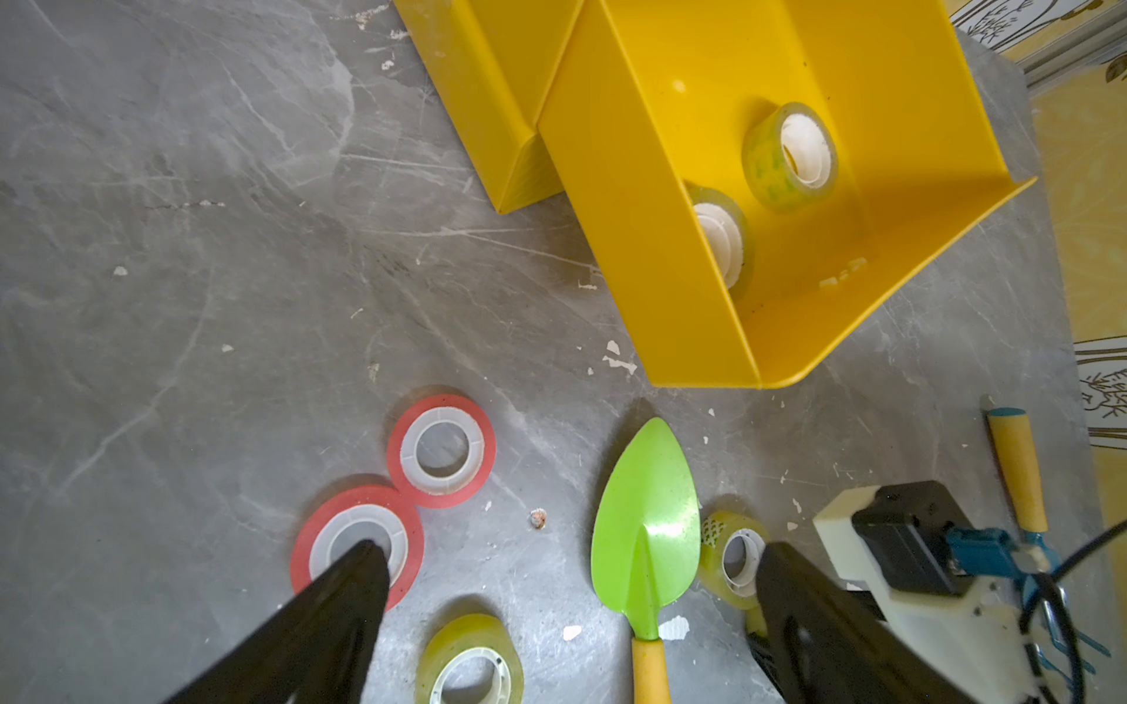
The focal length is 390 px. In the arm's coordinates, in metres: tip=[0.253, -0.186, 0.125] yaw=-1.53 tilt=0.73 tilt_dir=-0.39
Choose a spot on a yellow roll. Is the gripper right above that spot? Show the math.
Yellow roll: at (725, 526)
Going straight down, the gripper lands at: (483, 485)
Offset right in the picture ≈ 0.142 m
Offset up in the picture ≈ -0.027 m
Picture right, in the arm's axes = (cos(yaw), sin(yaw)) = (cos(-1.53), sin(-1.53)) = (0.041, -0.999)
Picture up, in the arm's axes = (-sin(yaw), cos(yaw)) = (0.999, 0.041)
Move = offset right · picture right + offset up · picture up = 0.142 · (0.041, -0.999) + (-0.027) · (0.999, 0.041) = (-0.021, -0.143) m
New position = tip + move = (0.253, -0.186) + (-0.021, -0.143) = (0.232, -0.329) m
Length of the move = √((-0.021)² + (-0.143)²) = 0.145 m
Lined up (within 0.02 m)? 0.145 ≥ 0.02, so no
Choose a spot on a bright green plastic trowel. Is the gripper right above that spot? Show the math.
Bright green plastic trowel: at (647, 521)
Going straight down, the gripper lands at: (483, 485)
Offset right in the picture ≈ 0.097 m
Offset up in the picture ≈ -0.024 m
Picture right, in the arm's axes = (cos(yaw), sin(yaw)) = (cos(-1.53), sin(-1.53)) = (0.041, -0.999)
Picture up, in the arm's axes = (-sin(yaw), cos(yaw)) = (0.999, 0.041)
Move = offset right · picture right + offset up · picture up = 0.097 · (0.041, -0.999) + (-0.024) · (0.999, 0.041) = (-0.020, -0.098) m
New position = tip + move = (0.253, -0.186) + (-0.020, -0.098) = (0.233, -0.284) m
Length of the move = √((-0.020)² + (-0.098)²) = 0.100 m
Lined up (within 0.02 m)? 0.100 ≥ 0.02, so no
